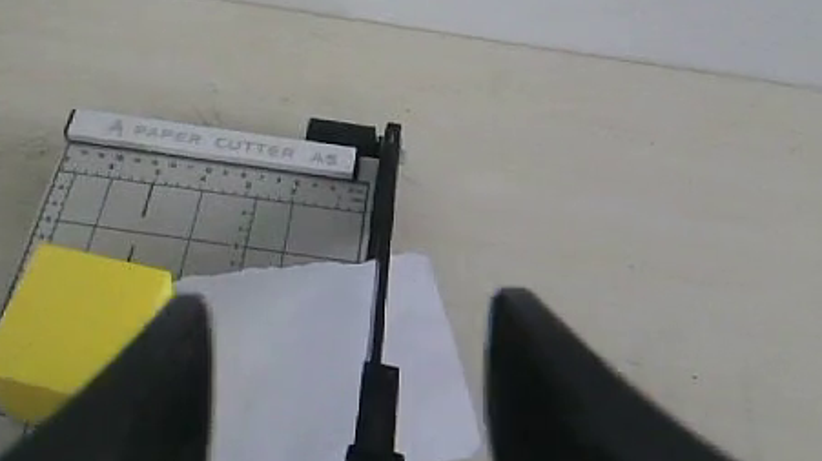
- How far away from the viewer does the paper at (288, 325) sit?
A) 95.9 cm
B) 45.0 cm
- B) 45.0 cm
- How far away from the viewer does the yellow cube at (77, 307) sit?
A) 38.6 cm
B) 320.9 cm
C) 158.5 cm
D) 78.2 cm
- A) 38.6 cm
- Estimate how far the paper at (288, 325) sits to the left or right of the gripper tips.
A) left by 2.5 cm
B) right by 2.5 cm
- A) left by 2.5 cm
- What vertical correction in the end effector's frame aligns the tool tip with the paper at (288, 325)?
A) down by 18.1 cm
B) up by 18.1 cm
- A) down by 18.1 cm
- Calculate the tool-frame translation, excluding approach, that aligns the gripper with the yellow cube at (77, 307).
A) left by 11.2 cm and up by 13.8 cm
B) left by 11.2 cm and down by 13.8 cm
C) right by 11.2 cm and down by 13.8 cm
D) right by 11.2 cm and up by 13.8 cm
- B) left by 11.2 cm and down by 13.8 cm
